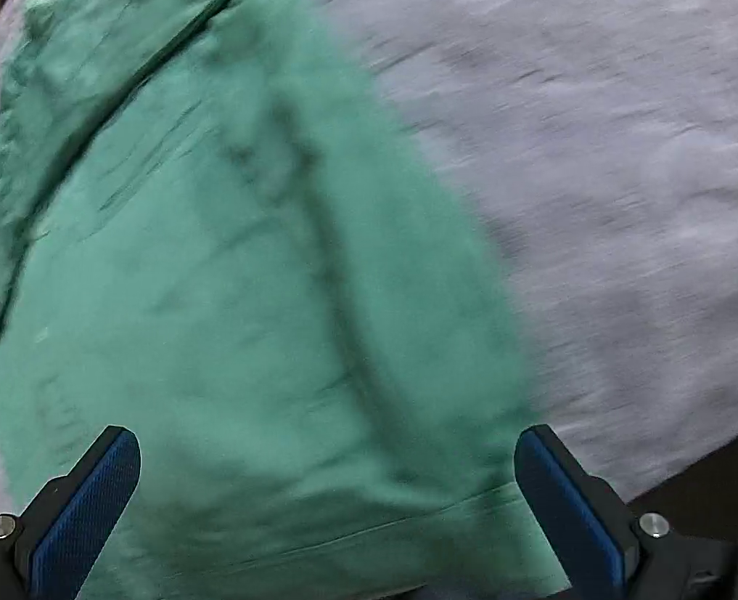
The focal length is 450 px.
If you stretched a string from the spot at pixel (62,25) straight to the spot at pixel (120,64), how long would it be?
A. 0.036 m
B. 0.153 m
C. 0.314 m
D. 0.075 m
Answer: B.
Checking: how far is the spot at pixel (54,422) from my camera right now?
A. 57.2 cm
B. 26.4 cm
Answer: B.
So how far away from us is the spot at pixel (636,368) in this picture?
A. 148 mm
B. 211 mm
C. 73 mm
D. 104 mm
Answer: A.
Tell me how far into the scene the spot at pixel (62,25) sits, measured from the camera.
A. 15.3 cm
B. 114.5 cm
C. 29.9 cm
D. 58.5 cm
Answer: C.
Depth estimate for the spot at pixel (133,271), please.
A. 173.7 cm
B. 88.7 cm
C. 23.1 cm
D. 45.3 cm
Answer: C.
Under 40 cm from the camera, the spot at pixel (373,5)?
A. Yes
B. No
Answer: A.
